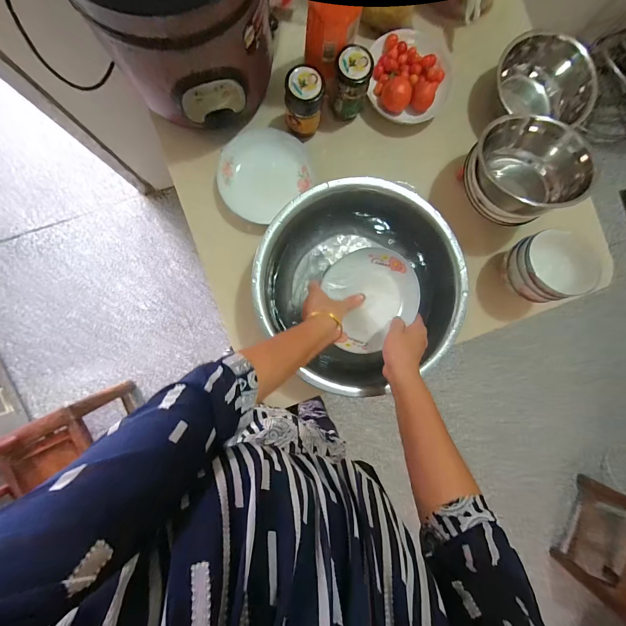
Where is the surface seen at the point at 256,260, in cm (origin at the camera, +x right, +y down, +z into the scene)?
(-8.7, -8.2, 46.4)

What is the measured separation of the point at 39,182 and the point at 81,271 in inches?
13.20

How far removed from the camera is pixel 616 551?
1107 millimetres

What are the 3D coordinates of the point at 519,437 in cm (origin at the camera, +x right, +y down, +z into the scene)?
(80.4, 48.7, 116.4)

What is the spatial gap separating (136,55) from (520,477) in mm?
1629

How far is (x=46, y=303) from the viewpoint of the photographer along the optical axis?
1.045 metres

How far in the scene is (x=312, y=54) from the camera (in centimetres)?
49.9

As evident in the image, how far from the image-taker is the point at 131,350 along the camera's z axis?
1.092 metres

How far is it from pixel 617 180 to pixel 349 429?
4.803 feet

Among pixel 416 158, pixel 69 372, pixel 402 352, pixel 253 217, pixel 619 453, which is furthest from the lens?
pixel 619 453

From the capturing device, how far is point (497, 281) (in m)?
0.595

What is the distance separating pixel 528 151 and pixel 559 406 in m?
1.158

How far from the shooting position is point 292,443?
382 mm

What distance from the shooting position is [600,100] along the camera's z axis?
117.2cm

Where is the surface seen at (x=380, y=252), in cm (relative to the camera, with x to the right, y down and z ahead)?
(11.1, -10.0, 49.4)

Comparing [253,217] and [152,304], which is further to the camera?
[152,304]

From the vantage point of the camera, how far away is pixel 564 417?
1.214 metres

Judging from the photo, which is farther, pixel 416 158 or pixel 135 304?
pixel 135 304

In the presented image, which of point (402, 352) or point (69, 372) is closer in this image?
point (402, 352)

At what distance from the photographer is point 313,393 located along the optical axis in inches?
23.18

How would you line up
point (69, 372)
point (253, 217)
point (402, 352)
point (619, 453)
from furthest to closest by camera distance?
point (619, 453) → point (69, 372) → point (253, 217) → point (402, 352)

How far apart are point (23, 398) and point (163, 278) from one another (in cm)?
62.0

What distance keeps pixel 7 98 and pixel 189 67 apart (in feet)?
3.736
